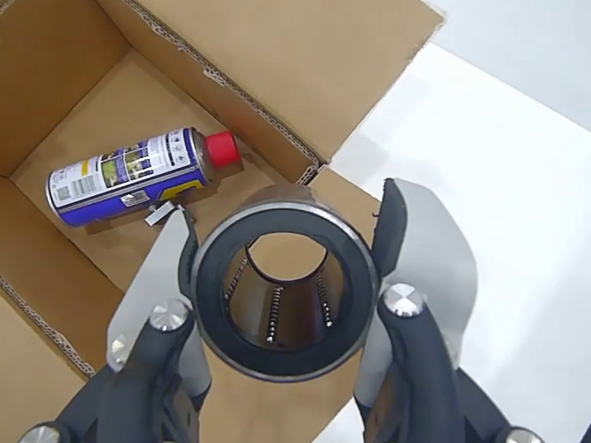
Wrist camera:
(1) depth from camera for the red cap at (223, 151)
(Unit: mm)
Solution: Close to 404 mm.
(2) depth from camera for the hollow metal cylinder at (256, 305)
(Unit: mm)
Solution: Close to 119 mm.
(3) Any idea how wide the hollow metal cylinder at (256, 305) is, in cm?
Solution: Somewhere near 4.6 cm.
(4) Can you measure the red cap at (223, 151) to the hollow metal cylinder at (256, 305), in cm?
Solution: About 30.6 cm.
